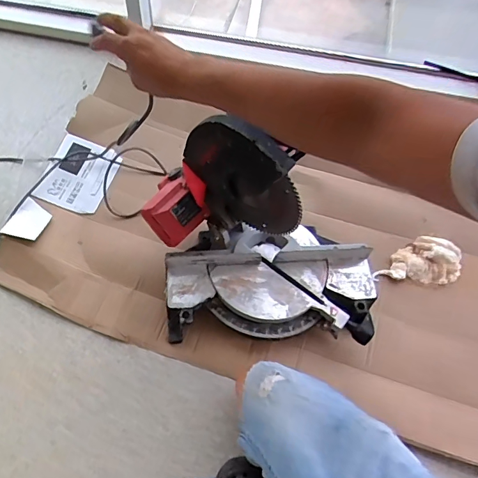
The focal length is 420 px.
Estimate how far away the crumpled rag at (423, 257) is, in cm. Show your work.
Edge pixels: (373, 272), (455, 281)
Physical span ≈ 18.8 cm
Span in the image = √((455 - 373)² + (281 - 272)²) = 82 px
Distance from the camera = focal length · physical span / span in the image = 420 · 18.8 / 82 = 96.3 cm
